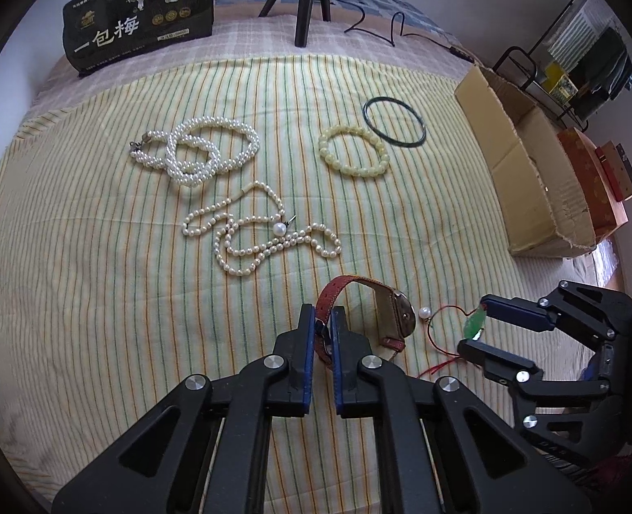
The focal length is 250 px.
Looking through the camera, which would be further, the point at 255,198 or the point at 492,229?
the point at 492,229

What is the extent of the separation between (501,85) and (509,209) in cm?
22.1

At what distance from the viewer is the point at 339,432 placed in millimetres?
134

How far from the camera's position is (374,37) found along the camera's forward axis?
29.0 cm

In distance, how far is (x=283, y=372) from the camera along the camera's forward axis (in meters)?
0.08

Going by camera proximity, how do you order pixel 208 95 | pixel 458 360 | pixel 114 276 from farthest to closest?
1. pixel 208 95
2. pixel 458 360
3. pixel 114 276

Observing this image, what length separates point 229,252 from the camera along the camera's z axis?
0.15 meters

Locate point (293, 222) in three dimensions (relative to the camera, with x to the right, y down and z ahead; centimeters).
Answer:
(-1.5, -2.3, 16.7)

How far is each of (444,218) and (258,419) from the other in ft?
0.66

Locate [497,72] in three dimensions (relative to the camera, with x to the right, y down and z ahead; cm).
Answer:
(144.4, -145.6, 118.1)

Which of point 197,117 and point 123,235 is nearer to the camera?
point 123,235

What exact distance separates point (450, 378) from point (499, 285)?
0.17m

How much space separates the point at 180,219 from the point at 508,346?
0.957 ft

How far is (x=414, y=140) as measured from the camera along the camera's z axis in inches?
8.50

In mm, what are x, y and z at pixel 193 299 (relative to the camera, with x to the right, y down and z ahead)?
(-75, 26, 141)

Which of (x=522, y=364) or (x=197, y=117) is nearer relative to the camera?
(x=522, y=364)

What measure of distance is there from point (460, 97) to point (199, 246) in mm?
365

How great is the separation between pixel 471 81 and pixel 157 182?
369mm

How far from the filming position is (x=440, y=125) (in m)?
0.23

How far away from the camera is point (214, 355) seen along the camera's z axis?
0.14 meters

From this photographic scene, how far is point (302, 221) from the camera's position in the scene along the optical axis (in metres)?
0.17

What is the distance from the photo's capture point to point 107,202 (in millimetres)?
142

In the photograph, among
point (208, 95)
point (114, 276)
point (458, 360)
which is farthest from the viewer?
point (208, 95)
